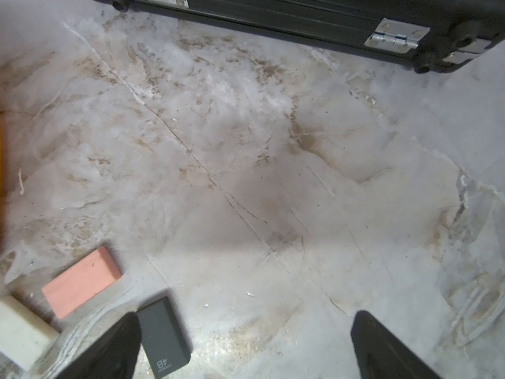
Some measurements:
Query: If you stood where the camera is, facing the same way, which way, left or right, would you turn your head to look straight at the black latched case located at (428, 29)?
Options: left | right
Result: right
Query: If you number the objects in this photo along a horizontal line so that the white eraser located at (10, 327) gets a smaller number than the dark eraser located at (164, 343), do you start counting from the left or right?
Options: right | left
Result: left
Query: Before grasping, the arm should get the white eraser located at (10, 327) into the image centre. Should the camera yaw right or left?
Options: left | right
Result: left
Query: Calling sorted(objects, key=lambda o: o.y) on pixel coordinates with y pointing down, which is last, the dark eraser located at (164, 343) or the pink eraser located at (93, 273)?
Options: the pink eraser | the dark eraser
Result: the dark eraser
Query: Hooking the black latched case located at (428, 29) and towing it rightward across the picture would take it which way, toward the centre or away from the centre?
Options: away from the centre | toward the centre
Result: away from the centre
